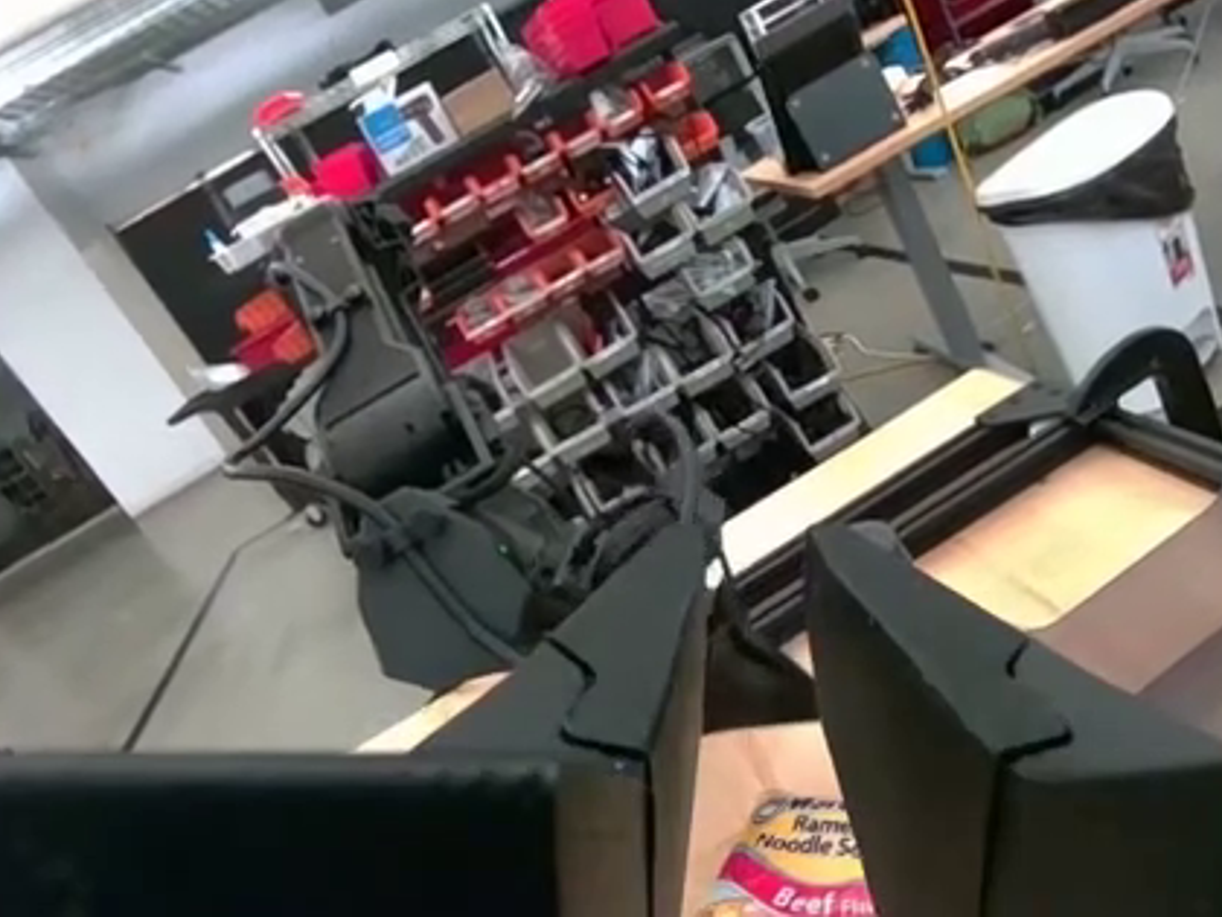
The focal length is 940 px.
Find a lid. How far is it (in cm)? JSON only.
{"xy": [1104, 132], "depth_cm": 209.2}
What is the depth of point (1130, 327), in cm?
206.4
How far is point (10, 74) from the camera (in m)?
4.201
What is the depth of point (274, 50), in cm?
464.8
